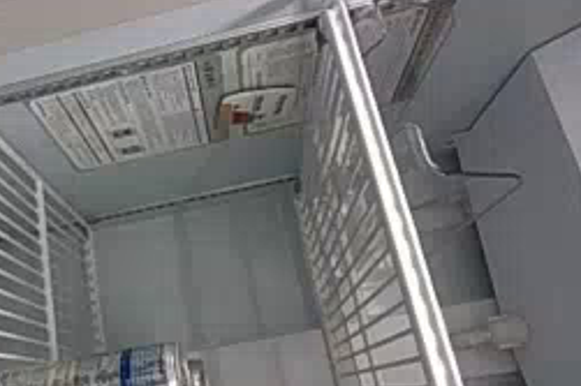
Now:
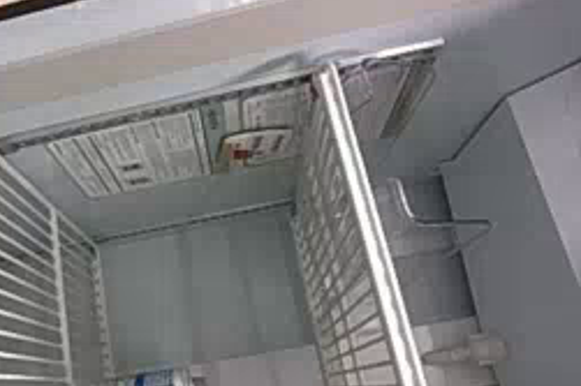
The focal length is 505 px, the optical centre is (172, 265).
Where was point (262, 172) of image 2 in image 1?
[264, 140]
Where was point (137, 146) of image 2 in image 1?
[128, 107]
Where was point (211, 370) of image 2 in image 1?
[209, 354]
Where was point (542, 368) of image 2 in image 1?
[571, 350]
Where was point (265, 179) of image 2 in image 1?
[266, 150]
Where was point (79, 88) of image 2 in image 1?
[60, 32]
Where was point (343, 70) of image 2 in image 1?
[353, 12]
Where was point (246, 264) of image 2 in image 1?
[247, 245]
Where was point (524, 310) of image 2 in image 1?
[550, 287]
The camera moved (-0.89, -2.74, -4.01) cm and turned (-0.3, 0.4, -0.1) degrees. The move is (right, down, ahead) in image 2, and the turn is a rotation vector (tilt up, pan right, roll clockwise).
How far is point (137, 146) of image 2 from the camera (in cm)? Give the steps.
In image 1: (128, 107)
Lens distortion: small
With the camera's turn undone = (128, 107) rotated by (0.3, -0.4, 0.1) degrees = (125, 104)
Parallax in y = 104 - 146 = -42 px
Pixels from centre = 104 - 265 = -161 px
Depth = (focal length · move down - pixels from centre · move ahead) / parallax = (505 · (-2.74) - (-161) · (-4.01)) / (-42) = (-1383.7 - 645.61) / (-42) = -2029.31 / (-42) = 48.3 cm
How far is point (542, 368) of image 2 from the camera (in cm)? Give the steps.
In image 1: (571, 350)
Lens distortion: small
With the camera's turn undone = (571, 350) rotated by (0.3, -0.4, 0.1) degrees = (565, 348)
Parallax in x = 565 - 542 = 23 px
Pixels from centre = 565 - 172 = 393 px
Depth = (focal length · move right - pixels from centre · move ahead) / parallax = (505 · (-0.89) - 393 · (-4.01)) / 23 = (-449.45 - (-1575.93)) / 23 = 1126.48 / 23 = 49.0 cm
